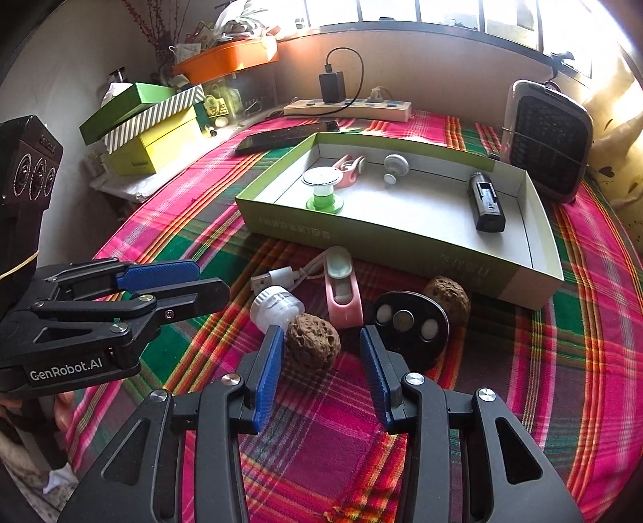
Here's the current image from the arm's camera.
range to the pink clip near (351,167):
9 in
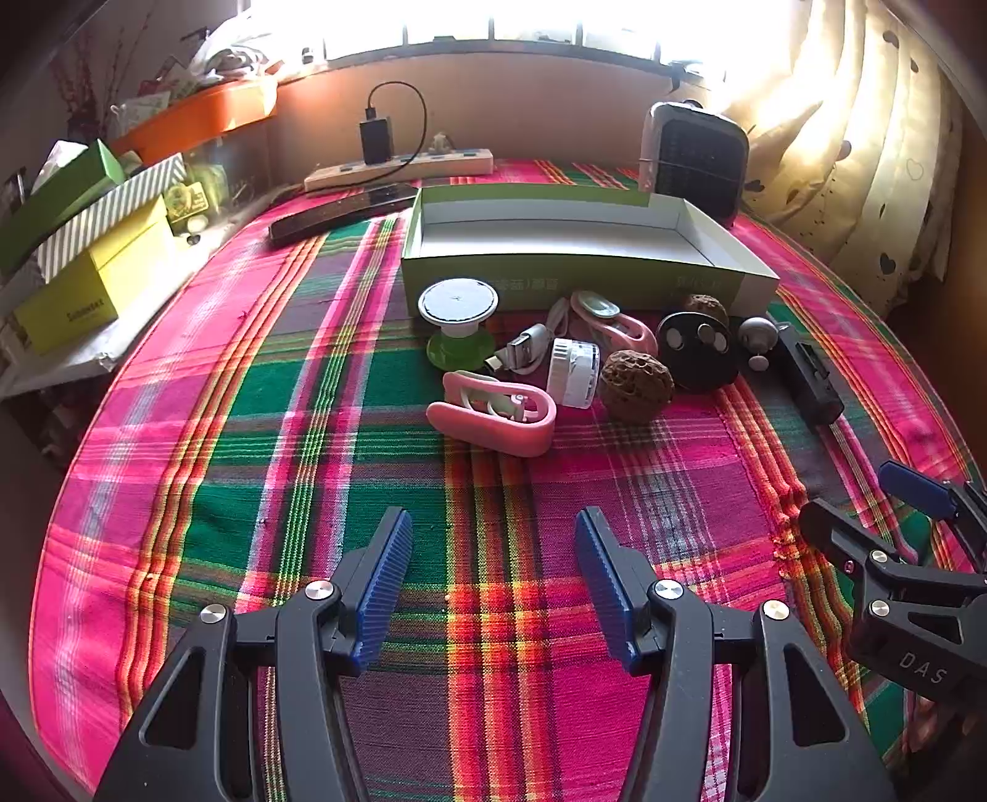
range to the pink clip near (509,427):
5 in
